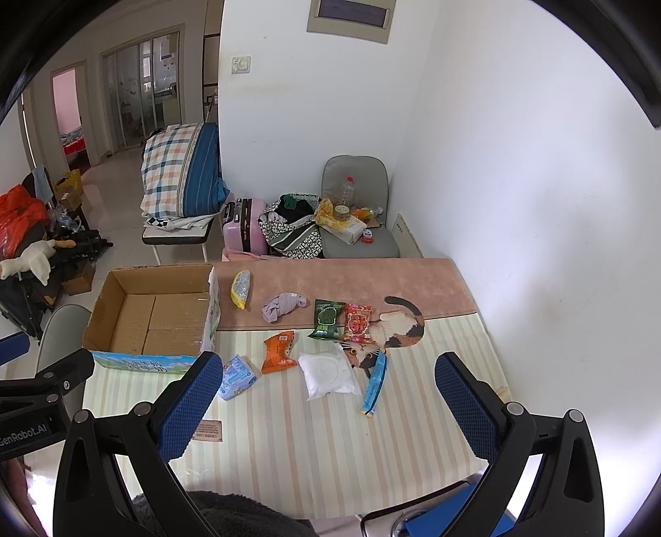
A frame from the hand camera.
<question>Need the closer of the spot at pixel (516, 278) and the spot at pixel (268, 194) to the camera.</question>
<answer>spot at pixel (516, 278)</answer>
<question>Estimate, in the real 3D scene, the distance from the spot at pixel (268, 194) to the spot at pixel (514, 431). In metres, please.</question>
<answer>1.530</answer>
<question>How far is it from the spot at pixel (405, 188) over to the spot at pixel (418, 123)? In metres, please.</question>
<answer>0.368</answer>
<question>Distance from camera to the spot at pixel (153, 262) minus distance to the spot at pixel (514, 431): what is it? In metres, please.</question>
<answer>1.526</answer>
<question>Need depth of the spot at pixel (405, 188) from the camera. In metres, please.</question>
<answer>1.251</answer>
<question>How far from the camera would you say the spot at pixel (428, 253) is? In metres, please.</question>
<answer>1.078</answer>
